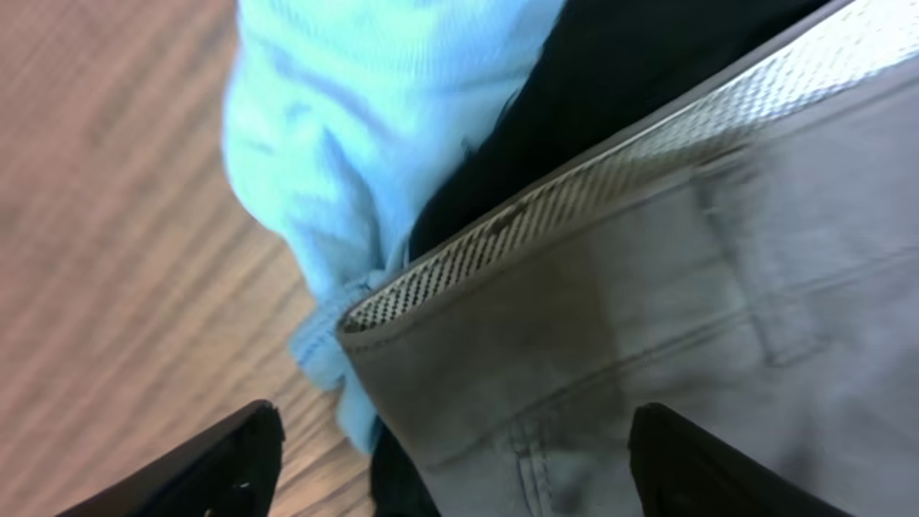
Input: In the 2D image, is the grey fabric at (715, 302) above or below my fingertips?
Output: Above.
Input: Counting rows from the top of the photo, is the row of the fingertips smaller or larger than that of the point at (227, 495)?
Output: Smaller.
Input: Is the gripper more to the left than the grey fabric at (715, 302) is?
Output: Yes.
